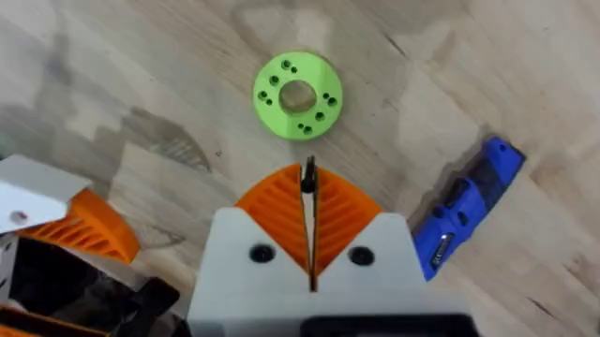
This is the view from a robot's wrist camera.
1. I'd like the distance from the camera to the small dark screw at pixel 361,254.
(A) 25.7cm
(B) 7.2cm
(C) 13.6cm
C
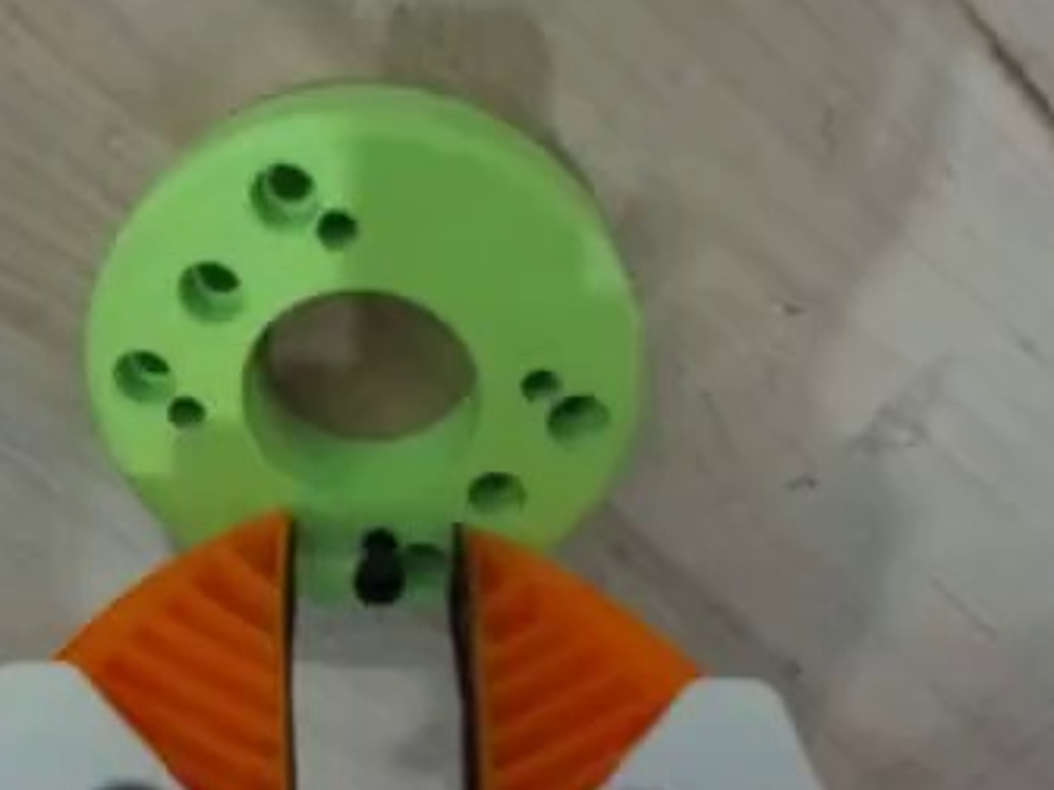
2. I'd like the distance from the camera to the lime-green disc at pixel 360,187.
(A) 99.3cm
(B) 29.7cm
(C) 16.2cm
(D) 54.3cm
C
